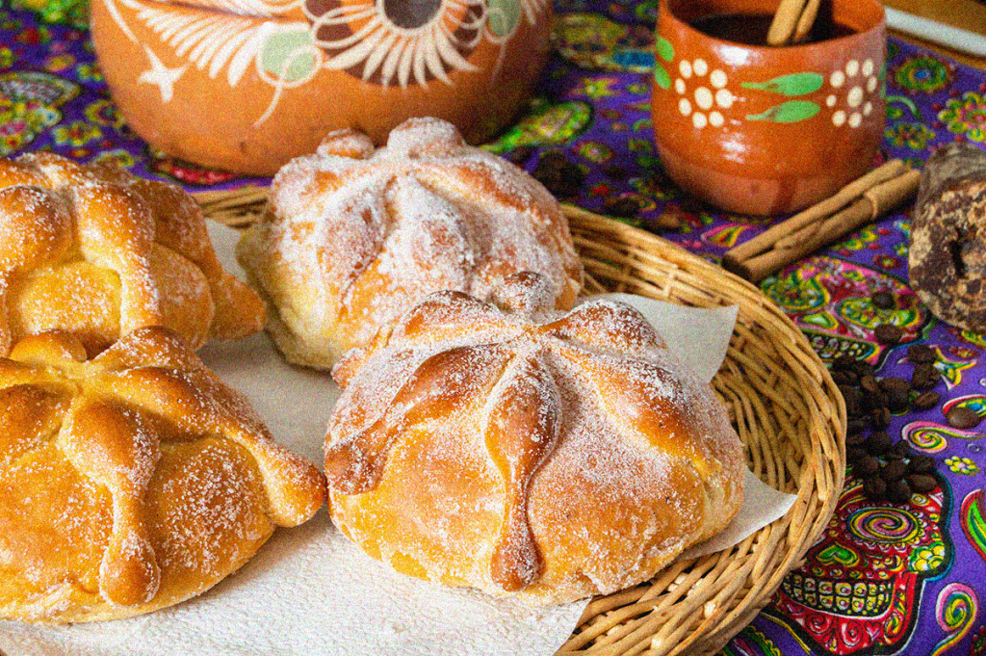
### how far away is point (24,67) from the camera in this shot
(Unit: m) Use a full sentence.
Point (24,67) sits 0.665 m from the camera.

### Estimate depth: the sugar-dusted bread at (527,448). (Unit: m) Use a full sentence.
In this image, the depth of the sugar-dusted bread at (527,448) is roughly 0.384 m.

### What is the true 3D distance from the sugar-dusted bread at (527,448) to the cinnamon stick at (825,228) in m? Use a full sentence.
The estimated distance from the cinnamon stick at (825,228) to the sugar-dusted bread at (527,448) is 0.209 m.

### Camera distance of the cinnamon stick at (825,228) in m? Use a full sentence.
The distance between the lens and the cinnamon stick at (825,228) is 0.543 m.

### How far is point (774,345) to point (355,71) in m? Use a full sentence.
The segment joining point (774,345) and point (355,71) has a length of 0.183 m.

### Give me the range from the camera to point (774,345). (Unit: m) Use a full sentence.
Point (774,345) lies at roughly 0.474 m from the camera.

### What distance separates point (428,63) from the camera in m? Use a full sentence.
Looking through the camera, point (428,63) is about 0.541 m away.

